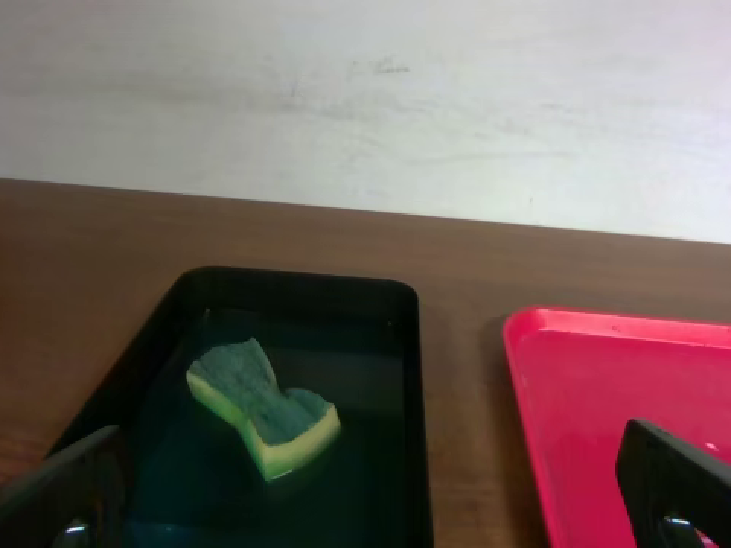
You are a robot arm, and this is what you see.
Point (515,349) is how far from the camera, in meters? 0.389
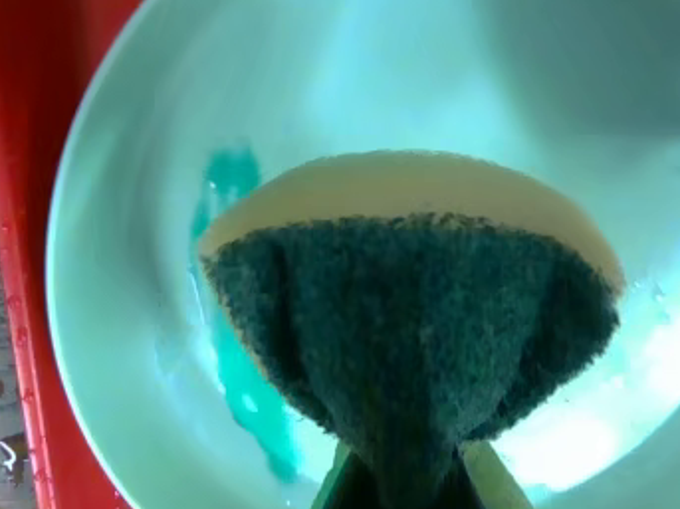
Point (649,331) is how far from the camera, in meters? 0.169
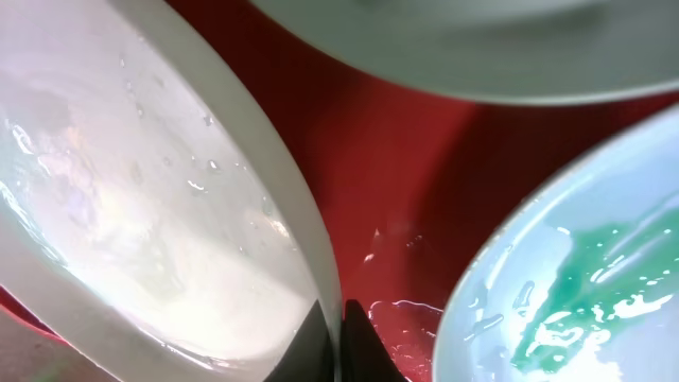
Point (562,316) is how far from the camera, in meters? 0.106
